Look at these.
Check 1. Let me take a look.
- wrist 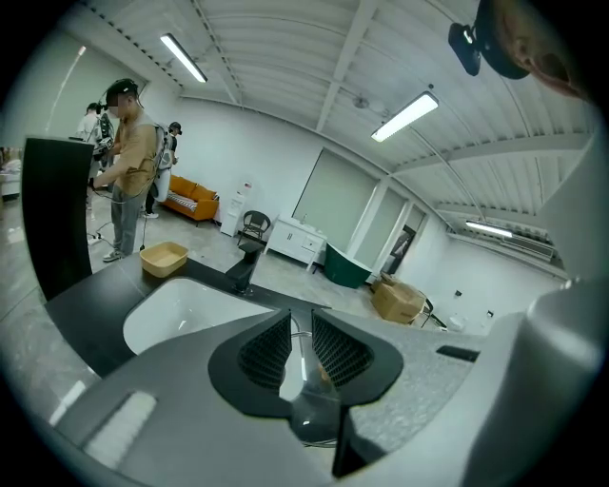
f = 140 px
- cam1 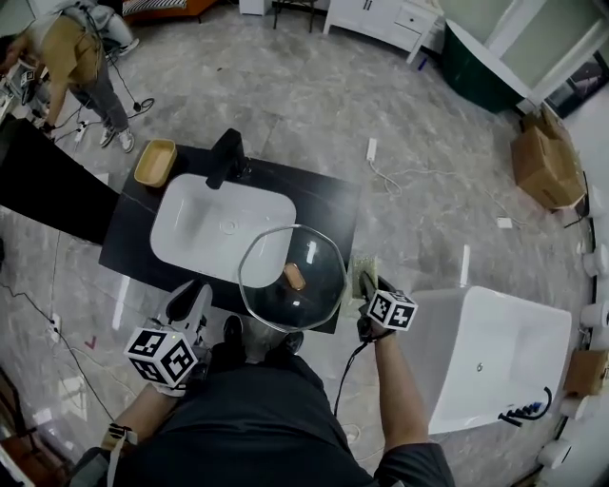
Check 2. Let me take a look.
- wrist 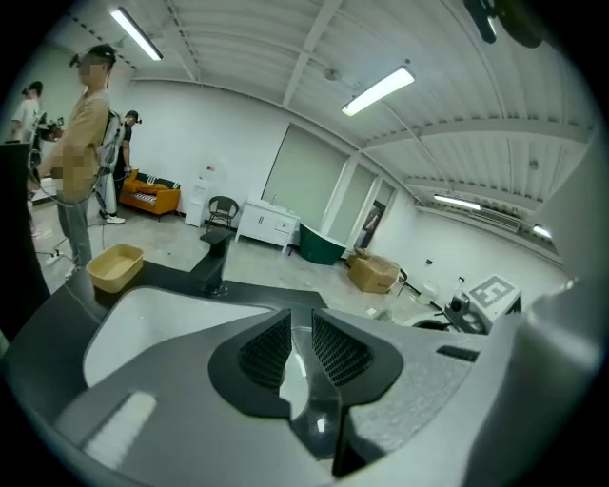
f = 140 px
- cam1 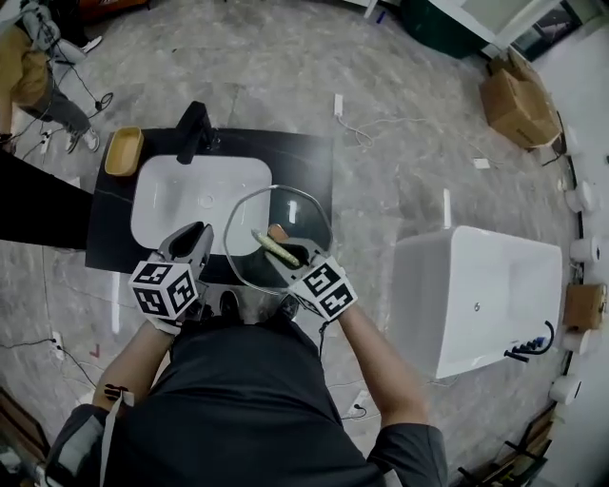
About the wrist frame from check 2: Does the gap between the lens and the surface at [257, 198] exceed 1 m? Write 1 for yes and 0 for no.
1
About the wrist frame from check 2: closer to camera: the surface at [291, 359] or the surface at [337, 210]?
the surface at [291, 359]
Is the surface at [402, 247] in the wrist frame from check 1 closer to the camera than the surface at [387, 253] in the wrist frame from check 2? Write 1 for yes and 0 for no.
1
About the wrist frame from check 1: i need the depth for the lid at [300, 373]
0.28 m
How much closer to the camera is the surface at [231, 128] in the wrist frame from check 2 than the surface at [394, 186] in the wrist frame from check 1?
0.91 m
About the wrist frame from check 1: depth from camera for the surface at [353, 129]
2.27 m
